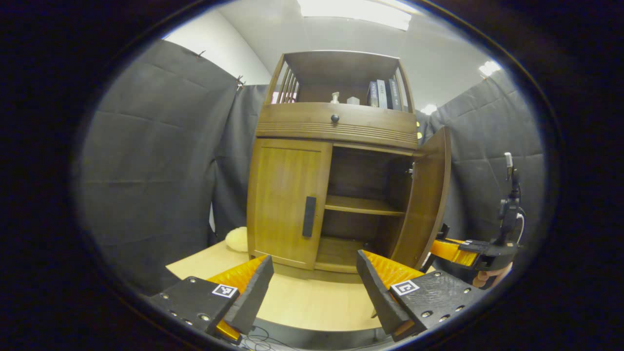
What's the camera depth reading for the point at (314, 242)?
(A) 79.9cm
(B) 50.2cm
(C) 31.6cm
(D) 19.9cm

B

Camera-to-dark handle near (309, 217) range?
(A) 30.7cm
(B) 19.9cm
(C) 12.9cm
(D) 47.4cm

D

distance the dark handle near (309, 217) and the inner shelf near (363, 207)
(A) 34.5cm
(B) 11.8cm
(C) 20.2cm
(D) 6.9cm

C

